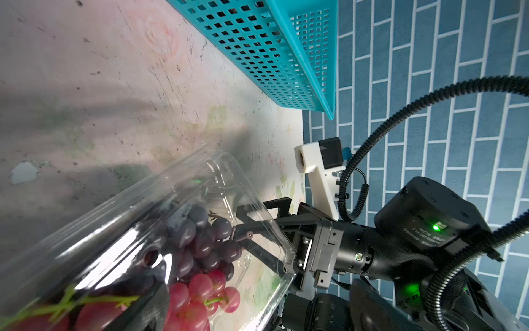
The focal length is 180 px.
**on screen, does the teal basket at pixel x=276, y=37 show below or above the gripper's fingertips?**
above

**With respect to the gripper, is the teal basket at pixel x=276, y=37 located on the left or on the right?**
right

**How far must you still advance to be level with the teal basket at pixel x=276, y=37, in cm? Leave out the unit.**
14.8

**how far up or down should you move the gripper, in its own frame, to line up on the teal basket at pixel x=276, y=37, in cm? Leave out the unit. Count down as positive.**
-11.9

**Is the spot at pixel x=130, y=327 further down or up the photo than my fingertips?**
down

